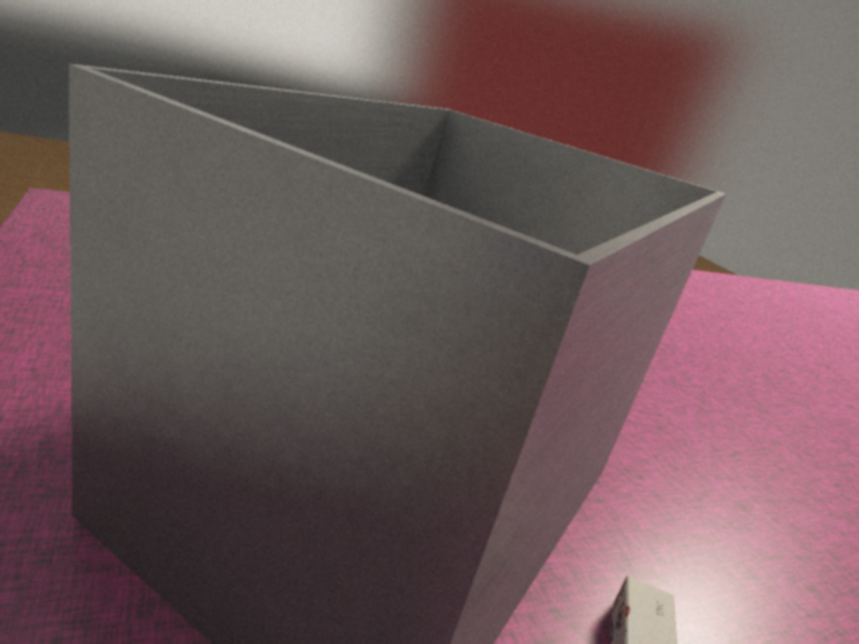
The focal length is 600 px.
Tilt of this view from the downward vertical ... 66 deg
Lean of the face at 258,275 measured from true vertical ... 0 deg
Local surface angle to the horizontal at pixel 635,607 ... 1 deg
